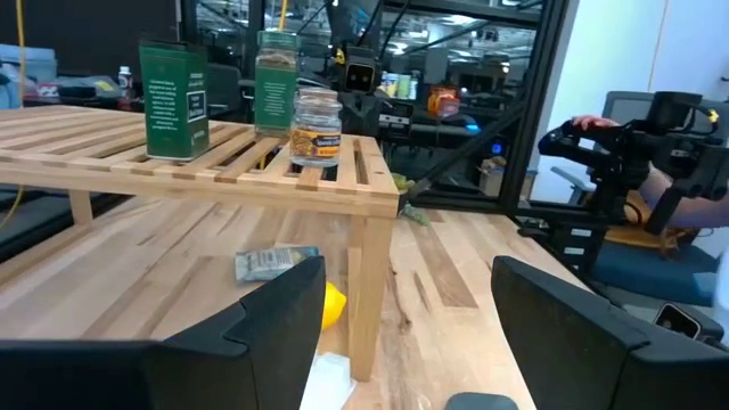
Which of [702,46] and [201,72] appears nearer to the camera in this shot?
[201,72]

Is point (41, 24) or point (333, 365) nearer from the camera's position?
point (333, 365)

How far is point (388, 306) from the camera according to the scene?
419mm

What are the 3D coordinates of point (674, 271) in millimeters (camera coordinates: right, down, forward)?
(1062, 213, 1263)

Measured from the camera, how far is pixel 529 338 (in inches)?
3.27

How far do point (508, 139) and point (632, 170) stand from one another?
0.916 ft

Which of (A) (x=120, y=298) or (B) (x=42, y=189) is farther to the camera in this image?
(B) (x=42, y=189)

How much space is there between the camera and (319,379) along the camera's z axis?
27.3 cm

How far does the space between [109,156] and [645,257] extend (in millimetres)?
1644

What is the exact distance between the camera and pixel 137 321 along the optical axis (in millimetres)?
344

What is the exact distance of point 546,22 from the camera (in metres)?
0.68

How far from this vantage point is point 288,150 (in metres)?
0.33

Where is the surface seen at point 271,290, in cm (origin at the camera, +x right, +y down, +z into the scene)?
(-2.0, 1.7, 7.9)

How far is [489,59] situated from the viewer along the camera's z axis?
3.30 m

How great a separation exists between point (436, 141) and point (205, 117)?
3.128 ft

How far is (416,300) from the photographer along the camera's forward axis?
439 mm

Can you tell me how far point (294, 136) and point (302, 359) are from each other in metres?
0.24

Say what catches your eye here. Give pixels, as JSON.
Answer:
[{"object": "tiny clear jar", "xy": [316, 128]}]
